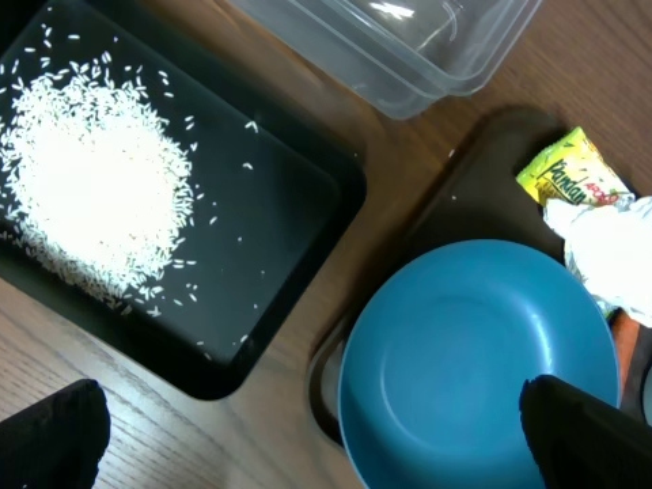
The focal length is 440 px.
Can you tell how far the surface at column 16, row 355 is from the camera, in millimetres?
Approximately 289 mm.

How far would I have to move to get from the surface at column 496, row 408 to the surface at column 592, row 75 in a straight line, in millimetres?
Approximately 287 mm.

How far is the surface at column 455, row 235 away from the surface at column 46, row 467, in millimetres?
Straight line: 313 mm.

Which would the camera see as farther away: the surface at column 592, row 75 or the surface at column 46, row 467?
That would be the surface at column 592, row 75.

